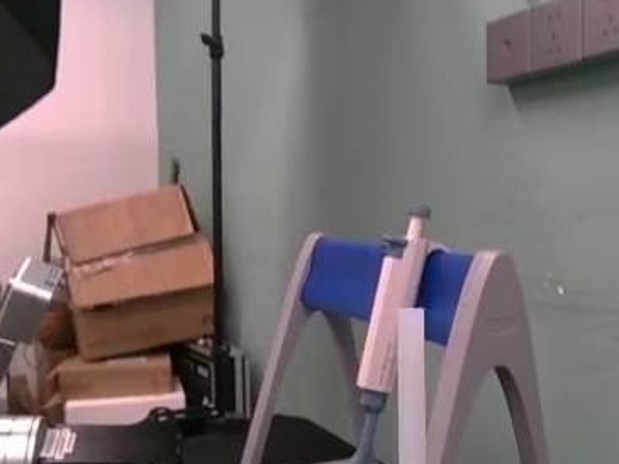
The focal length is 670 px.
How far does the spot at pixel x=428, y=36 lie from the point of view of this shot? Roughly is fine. about 4 feet
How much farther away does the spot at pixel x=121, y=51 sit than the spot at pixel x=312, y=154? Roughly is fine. about 4 feet
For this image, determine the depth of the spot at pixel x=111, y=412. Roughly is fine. about 6 feet
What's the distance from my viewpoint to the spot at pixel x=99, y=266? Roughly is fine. about 6 feet
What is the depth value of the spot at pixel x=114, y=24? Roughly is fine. about 9 feet
